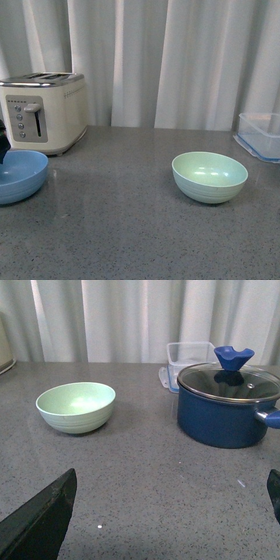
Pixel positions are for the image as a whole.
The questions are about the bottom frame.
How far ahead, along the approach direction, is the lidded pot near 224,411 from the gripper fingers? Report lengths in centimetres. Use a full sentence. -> The approach-axis offset between the TCP and the lidded pot near 224,411 is 21.9 centimetres.
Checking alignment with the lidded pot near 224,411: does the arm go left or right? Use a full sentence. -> Relative to the end effector, the lidded pot near 224,411 falls on the right.
